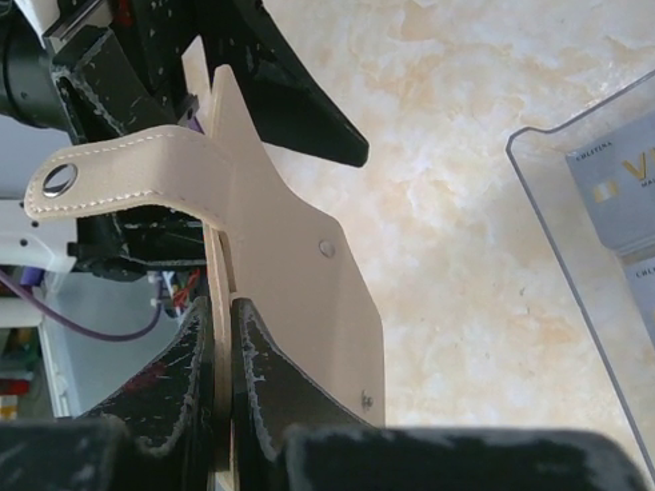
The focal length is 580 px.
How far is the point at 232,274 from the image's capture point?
13.7 centimetres

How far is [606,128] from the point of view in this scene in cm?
32.8

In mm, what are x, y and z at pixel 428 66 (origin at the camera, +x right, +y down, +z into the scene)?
(69, -126, 414)

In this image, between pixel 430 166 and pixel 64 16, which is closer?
pixel 64 16

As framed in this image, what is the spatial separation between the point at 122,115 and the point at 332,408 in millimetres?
131

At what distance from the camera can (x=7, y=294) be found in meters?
0.978

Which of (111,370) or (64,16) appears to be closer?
(64,16)

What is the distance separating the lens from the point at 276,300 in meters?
0.161

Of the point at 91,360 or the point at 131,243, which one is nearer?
the point at 131,243

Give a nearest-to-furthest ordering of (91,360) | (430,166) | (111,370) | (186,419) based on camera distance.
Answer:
(186,419)
(430,166)
(111,370)
(91,360)

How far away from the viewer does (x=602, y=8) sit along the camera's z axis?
33.2cm

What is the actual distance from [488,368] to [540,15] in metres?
0.214

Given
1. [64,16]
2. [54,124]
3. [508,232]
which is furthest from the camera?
[508,232]

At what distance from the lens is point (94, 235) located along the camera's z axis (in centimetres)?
50.9

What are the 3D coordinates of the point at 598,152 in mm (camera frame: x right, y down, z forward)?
(137, -48, 315)

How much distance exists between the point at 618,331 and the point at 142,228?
248 millimetres

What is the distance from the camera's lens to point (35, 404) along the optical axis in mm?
3648

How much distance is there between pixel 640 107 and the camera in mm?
317

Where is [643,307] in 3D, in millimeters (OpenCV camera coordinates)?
(152, 30, 305)

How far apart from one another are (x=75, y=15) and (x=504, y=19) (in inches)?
11.13

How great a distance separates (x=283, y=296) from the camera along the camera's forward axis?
0.164 m

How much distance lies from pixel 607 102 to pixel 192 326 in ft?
0.955

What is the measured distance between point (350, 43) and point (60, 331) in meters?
0.750
